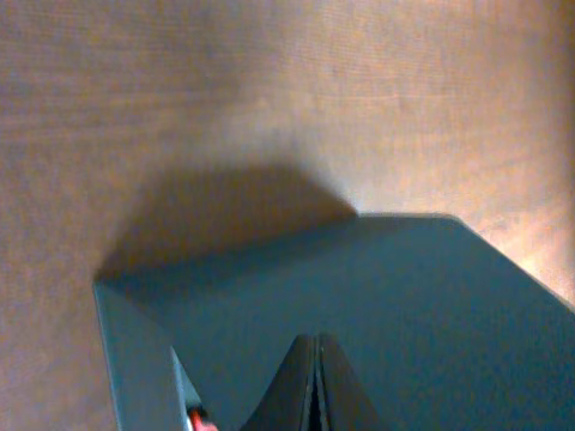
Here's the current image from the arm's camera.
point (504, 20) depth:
48.6 cm.
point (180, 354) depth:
14.2 cm.
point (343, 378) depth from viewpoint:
6.8 cm.
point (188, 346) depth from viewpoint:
14.6 cm.
